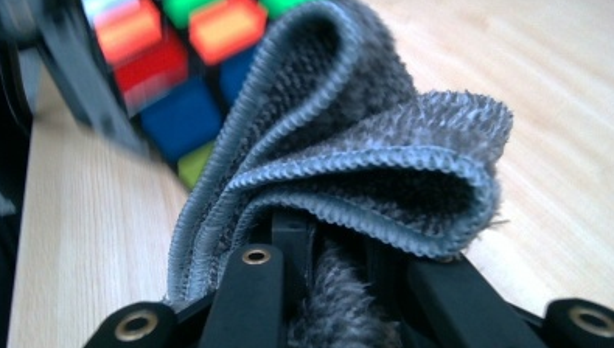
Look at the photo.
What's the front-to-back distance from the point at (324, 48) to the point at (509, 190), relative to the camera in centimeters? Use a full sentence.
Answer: The distance from the camera to the point at (509, 190) exceeds that to the point at (324, 48) by 14.5 centimeters.
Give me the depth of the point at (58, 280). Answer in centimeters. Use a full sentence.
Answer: The distance between the lens and the point at (58, 280) is 17.7 centimeters.
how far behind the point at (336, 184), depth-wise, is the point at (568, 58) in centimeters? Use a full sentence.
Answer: How much farther the point at (568, 58) is than the point at (336, 184) from the camera: 23.4 centimeters.
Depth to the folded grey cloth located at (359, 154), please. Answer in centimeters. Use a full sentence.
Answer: In this image, the depth of the folded grey cloth located at (359, 154) is roughly 6.8 centimeters.
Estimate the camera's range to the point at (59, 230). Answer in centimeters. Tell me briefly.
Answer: The depth of the point at (59, 230) is 19.6 centimeters.
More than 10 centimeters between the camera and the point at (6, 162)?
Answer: Yes
